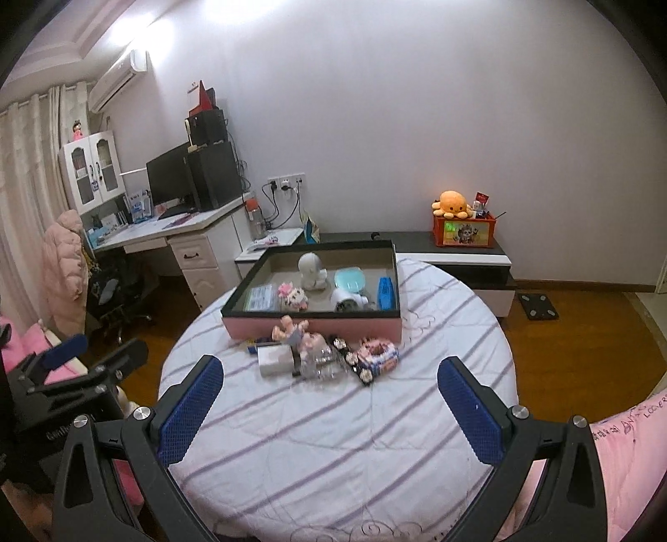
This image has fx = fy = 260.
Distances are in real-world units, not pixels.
As the crow flies, pixel <355, 272> to pixel <270, 297> is 15.7 centimeters.
As the crow flies, pixel <240, 238> to pixel <136, 227> is 107.5 centimeters.
As the crow flies, pixel <245, 409> to pixel <195, 176> is 133.9 centimeters.
Pixel <245, 409> lies at roughly 29.1 centimeters from the camera.
Relative to the camera, pixel <355, 272> sits at a depth of 46.0 centimeters.
Between pixel <240, 238> and pixel <195, 176>, the one closer to the camera is pixel <195, 176>.
